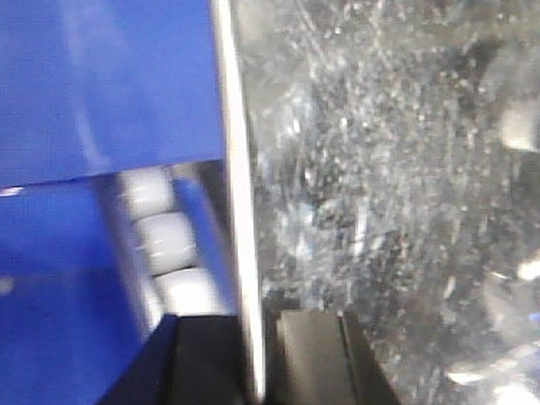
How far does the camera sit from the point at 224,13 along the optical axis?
0.161 meters

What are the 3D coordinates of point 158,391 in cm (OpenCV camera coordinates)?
(-1.3, 2.3, 8.6)

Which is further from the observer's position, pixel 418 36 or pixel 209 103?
pixel 209 103

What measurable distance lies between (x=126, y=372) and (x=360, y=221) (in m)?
0.086

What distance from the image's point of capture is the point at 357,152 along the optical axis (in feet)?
0.550

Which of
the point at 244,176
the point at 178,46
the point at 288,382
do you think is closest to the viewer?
the point at 288,382

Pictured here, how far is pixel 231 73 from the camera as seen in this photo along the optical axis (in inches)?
6.00

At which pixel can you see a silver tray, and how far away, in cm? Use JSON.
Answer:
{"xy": [477, 171], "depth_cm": 18.2}

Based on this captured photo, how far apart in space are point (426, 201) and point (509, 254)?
0.027 metres

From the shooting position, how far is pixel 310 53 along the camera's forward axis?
0.165 meters

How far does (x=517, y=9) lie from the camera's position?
190mm

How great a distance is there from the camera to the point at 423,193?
0.174 meters

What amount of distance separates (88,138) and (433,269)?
189mm

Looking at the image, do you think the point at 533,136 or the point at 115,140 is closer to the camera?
the point at 533,136

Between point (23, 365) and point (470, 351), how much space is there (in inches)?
29.09

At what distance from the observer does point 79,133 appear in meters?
0.307

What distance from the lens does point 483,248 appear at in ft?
0.591

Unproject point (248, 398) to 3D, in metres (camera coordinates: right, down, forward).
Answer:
(-0.003, 0.024, 0.090)
